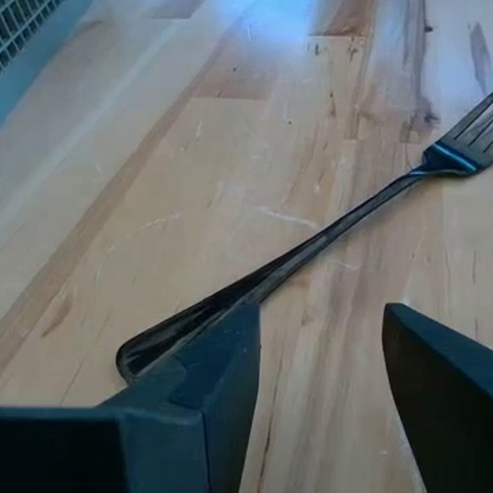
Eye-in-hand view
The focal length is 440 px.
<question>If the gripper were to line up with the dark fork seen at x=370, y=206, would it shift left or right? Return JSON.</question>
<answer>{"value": "right"}</answer>
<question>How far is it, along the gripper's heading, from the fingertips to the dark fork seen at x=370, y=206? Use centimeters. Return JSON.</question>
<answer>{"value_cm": 7.2}</answer>
